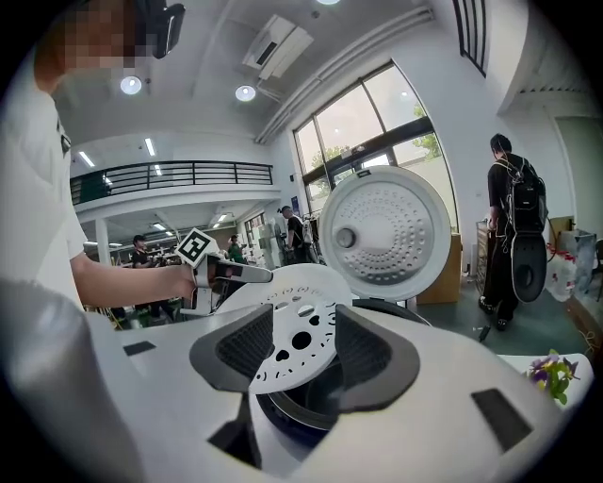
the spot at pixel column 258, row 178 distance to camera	478 centimeters
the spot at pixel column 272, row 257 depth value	514 centimeters
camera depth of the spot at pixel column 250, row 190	426 centimeters
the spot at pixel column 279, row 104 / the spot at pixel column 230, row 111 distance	180 centimeters
